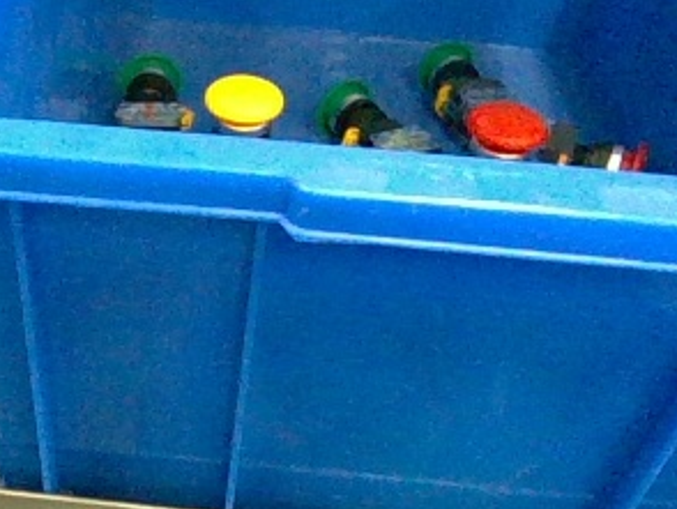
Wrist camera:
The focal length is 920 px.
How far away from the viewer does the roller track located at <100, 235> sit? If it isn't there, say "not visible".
not visible
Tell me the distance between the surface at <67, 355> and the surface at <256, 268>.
7 cm
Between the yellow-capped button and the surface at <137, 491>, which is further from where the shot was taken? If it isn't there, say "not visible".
The yellow-capped button
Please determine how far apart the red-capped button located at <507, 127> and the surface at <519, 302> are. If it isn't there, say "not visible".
32 cm
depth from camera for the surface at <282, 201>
23 cm
